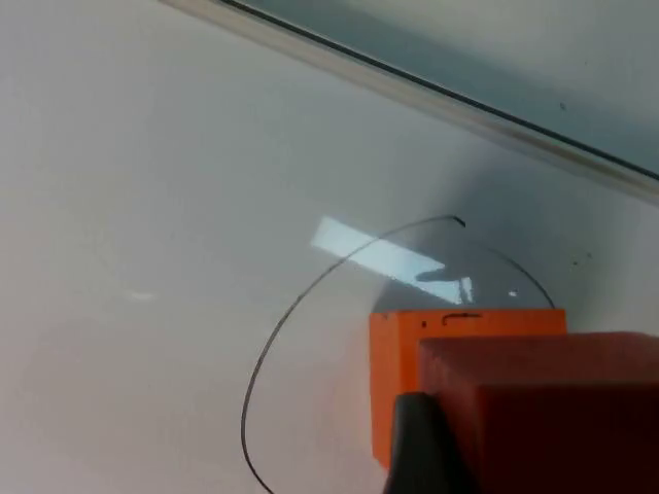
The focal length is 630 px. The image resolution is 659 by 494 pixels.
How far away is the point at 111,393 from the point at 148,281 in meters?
0.040

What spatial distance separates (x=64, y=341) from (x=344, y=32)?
151 mm

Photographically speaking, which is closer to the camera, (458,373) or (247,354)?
(458,373)

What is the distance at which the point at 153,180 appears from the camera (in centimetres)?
22.5

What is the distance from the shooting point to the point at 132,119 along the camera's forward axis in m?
0.226

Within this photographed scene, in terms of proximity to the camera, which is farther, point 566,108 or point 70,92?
point 566,108

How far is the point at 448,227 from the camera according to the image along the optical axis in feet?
0.765

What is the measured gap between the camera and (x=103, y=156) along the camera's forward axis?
0.224m

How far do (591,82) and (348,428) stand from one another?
162 mm

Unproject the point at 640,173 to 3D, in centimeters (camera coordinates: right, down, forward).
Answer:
(11.8, -3.3, 24.5)

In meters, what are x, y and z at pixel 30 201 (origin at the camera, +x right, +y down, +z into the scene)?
(-0.105, -0.020, 0.221)

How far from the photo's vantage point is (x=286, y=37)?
0.769 ft

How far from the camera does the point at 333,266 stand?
228 mm

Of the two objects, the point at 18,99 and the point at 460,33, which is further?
the point at 460,33

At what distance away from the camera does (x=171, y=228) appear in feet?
0.735

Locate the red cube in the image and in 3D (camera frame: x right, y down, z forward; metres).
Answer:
[546,413], at (0.032, 0.023, 0.096)

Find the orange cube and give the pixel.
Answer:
[396,382]

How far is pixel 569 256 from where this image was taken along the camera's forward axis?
0.237 meters

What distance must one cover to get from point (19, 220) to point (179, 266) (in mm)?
57
